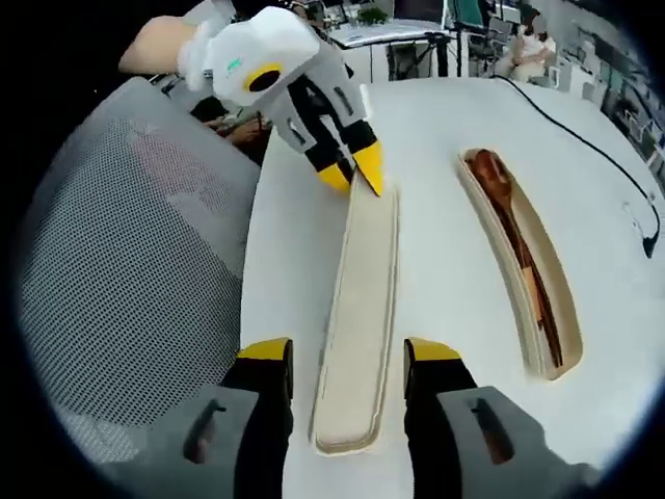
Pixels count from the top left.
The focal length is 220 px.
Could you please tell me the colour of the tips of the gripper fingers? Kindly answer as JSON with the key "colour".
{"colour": "yellow"}
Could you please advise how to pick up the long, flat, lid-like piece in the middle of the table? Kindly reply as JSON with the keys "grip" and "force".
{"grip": "pinch it across its narrow width by the two long edges", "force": "gentle"}
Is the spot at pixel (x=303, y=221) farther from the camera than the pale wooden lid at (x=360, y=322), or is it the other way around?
the spot at pixel (x=303, y=221)
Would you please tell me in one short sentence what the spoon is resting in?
The spoon is resting in the long, narrow open case on the right side of the table.
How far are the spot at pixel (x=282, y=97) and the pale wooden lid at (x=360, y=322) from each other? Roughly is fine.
18 centimetres
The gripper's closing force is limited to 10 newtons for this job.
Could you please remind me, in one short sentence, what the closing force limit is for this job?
The closing force limit for this job is 10 newtons.
